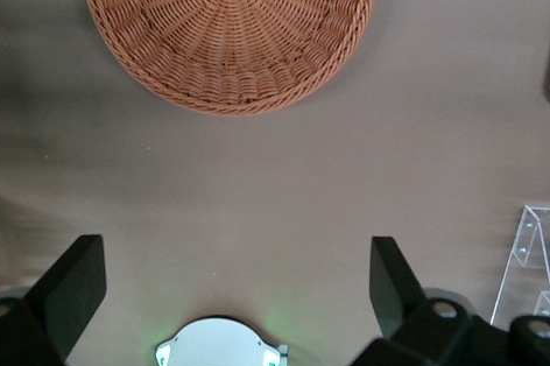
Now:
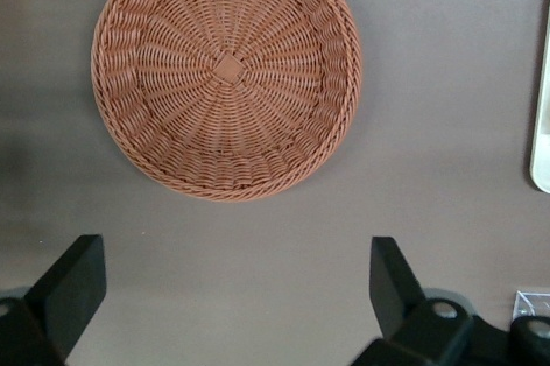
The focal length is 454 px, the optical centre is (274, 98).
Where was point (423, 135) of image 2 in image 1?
[440, 48]
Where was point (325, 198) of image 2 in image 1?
[334, 113]
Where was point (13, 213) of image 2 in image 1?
[16, 129]
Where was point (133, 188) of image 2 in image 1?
[135, 103]
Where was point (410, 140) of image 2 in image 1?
[426, 53]
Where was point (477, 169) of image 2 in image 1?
[494, 84]
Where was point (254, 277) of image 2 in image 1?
[261, 191]
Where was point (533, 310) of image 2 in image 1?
[539, 223]
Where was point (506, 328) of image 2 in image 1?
[510, 240]
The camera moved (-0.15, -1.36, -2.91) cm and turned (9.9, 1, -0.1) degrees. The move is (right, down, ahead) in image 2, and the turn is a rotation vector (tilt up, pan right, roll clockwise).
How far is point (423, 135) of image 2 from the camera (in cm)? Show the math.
In image 1: (440, 48)
Lens distortion: small
Without the rotation = (440, 48) rotated by (-9.9, -1, 0.1) degrees = (430, 127)
Parallax in y = 127 - 135 = -8 px, too small to triangulate
Estimated depth ≈ 55.9 cm
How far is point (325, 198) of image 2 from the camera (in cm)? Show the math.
In image 1: (334, 113)
Lens distortion: small
Without the rotation = (334, 113) rotated by (-9.9, -1, 0.1) degrees = (327, 193)
Parallax in y = 193 - 198 = -5 px, too small to triangulate
Estimated depth ≈ 57.4 cm
